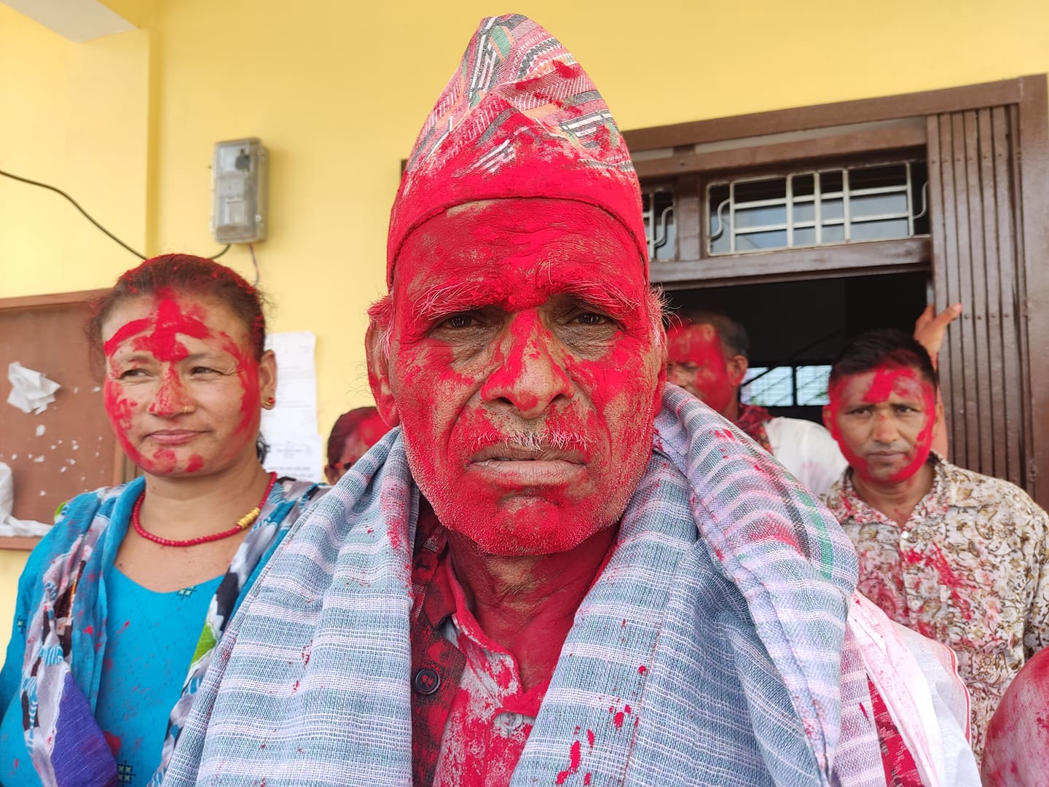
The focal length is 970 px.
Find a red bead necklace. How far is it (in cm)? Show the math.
Location: (200, 538)
Edge pixels: (135, 531), (261, 512)
Apparent size = √((261 - 135)² + (531 - 512)²) = 127 px
Actual size ≈ 12.0 cm
Depth = focal length × actual size / apparent size = 970 × 12.0 / 127 = 91.7 cm
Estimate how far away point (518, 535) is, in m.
0.617
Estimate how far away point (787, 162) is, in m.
1.424
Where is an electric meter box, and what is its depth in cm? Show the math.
Location: (240, 191)
Edge pixels: (238, 243), (241, 140)
Apparent size = √((241 - 238)² + (243 - 140)²) = 103 px
Actual size ≈ 18.1 cm
Depth = focal length × actual size / apparent size = 970 × 18.1 / 103 = 170.5 cm
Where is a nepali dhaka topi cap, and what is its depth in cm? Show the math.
Location: (516, 135)
Edge pixels: (411, 154), (613, 121)
Apparent size = √((613 - 411)² + (154 - 121)²) = 205 px
Actual size ≈ 14.0 cm
Depth = focal length × actual size / apparent size = 970 × 14.0 / 205 = 66.2 cm
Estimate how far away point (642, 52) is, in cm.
152.0
